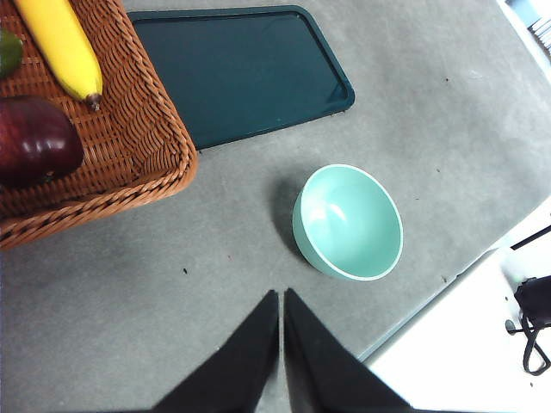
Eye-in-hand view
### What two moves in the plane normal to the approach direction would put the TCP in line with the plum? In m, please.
Left: 0.167 metres and up: 0.020 metres

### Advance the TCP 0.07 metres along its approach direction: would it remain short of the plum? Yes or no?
Yes

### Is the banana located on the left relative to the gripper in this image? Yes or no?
Yes

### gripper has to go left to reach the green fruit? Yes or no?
Yes

